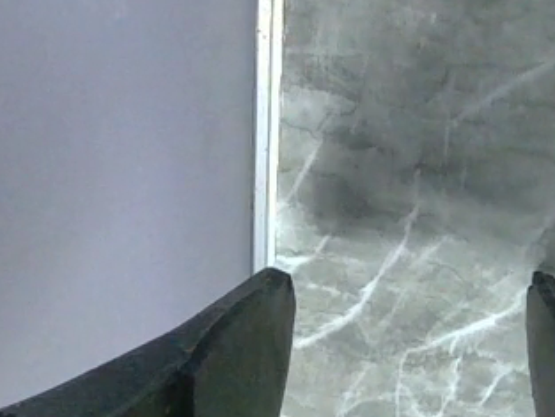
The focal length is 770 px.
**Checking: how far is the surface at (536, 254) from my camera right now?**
14.2 centimeters

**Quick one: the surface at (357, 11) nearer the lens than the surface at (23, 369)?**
Yes

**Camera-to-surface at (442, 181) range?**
14.4 centimeters

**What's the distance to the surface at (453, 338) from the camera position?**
16.3 centimeters

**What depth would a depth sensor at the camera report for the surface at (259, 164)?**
16.6 centimeters

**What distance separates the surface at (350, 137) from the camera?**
14.9 centimeters

